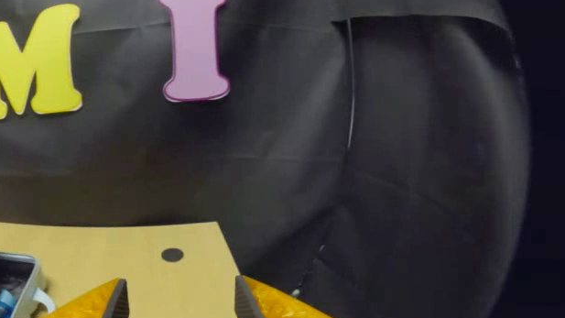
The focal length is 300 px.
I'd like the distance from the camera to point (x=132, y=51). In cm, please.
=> The depth is 63.3 centimetres.
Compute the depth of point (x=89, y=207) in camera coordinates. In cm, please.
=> Its depth is about 67.8 centimetres.
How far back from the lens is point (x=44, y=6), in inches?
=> Its depth is about 19.8 inches.
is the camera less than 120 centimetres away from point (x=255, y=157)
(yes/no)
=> Yes
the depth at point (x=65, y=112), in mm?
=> Point (x=65, y=112) sits about 601 millimetres away.
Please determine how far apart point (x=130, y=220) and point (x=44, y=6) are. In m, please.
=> They're about 0.724 metres apart.
